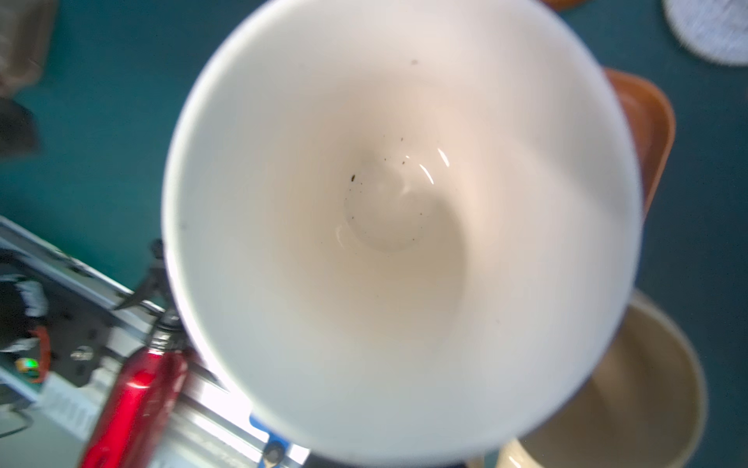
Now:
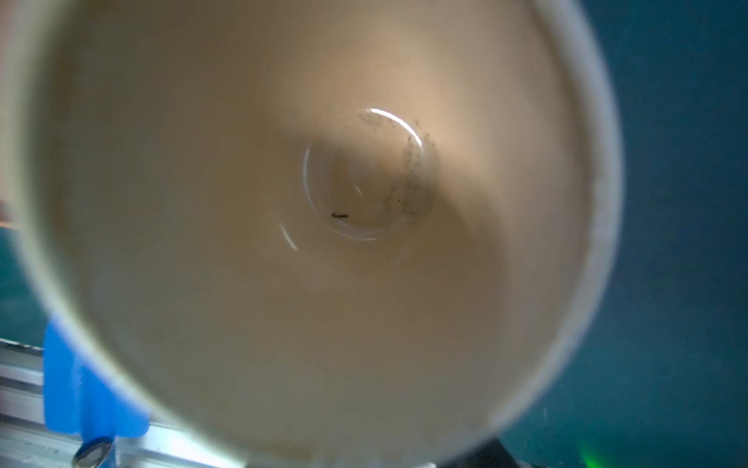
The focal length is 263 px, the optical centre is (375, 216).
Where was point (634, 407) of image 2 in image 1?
out of view
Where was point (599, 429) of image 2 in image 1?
out of view
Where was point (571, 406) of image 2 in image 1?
out of view
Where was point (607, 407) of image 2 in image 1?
out of view
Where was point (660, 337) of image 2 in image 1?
out of view
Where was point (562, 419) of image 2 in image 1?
out of view
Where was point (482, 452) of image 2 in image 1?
on the gripper
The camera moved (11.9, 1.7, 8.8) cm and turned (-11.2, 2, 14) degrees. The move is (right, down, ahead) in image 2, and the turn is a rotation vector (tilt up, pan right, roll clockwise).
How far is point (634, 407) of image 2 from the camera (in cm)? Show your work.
In image 1: out of view, so can't triangulate
Depth by eye ≈ 13.7 cm
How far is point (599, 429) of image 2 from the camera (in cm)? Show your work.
In image 1: out of view, so can't triangulate
Depth by eye ≈ 14.1 cm
